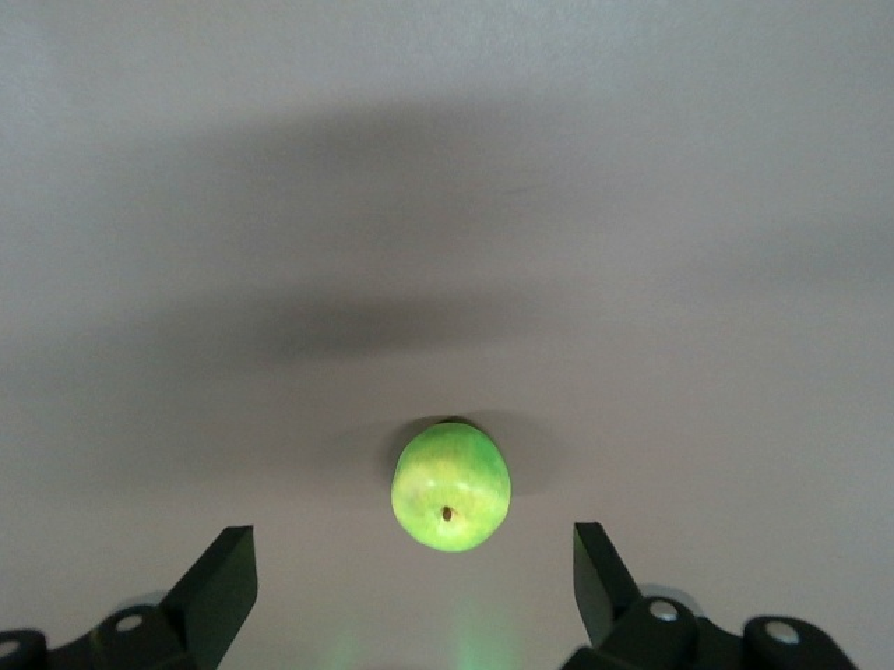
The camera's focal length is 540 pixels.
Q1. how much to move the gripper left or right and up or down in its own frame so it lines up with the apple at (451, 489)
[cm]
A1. Shift 1 cm to the right and 6 cm down.

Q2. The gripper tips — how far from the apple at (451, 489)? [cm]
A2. I estimate 18 cm.

